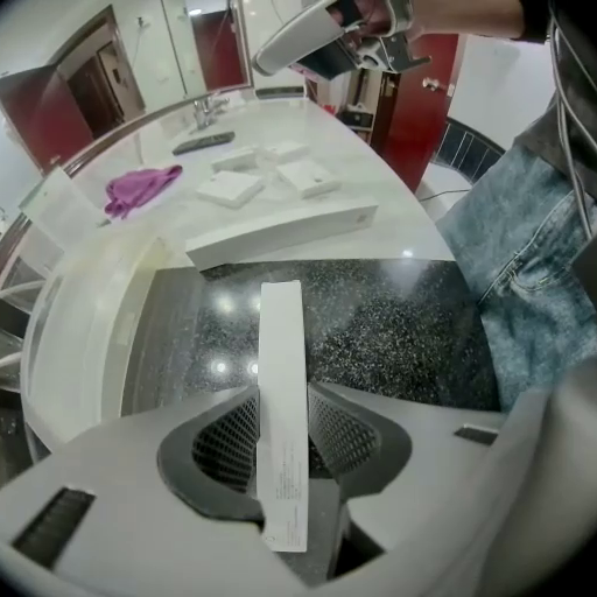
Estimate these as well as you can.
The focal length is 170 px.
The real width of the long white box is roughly 3 cm.
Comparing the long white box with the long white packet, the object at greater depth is the long white box.
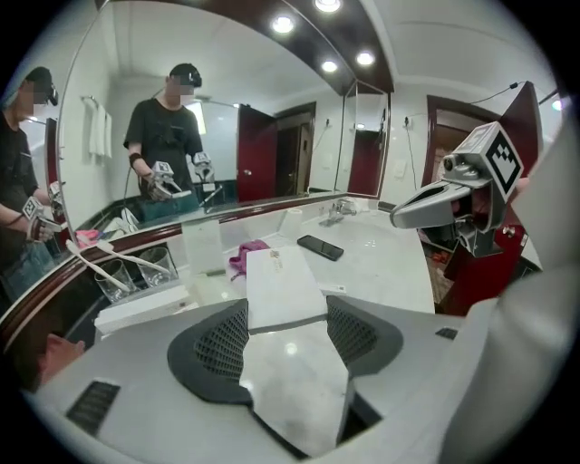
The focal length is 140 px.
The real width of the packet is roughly 6 cm.
